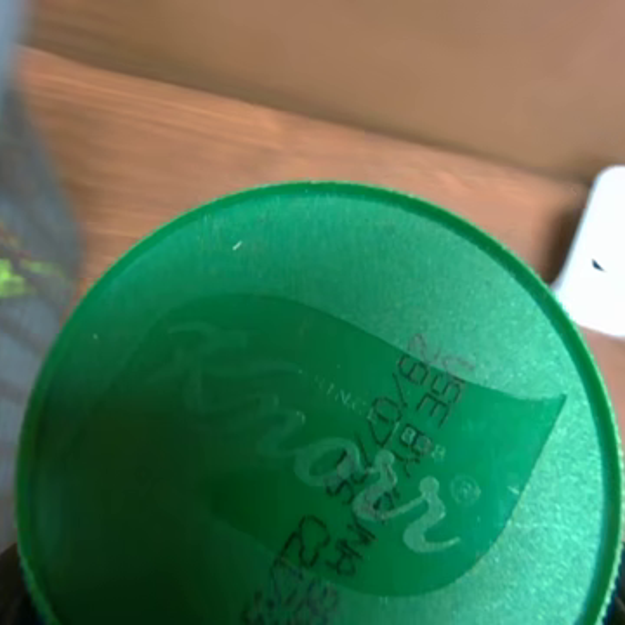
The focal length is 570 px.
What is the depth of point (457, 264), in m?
0.07
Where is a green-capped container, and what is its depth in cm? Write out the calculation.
Position in the image: (322, 452)
Edge pixels: (32, 403), (608, 403)
Size in pixels = 608 - 32 = 576 px
Actual size ≈ 6.5 cm
Depth = focal length * actual size / size in pixels = 570 * 6.5 / 576 = 6.4 cm
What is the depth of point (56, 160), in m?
0.54
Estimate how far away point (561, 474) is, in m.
0.06
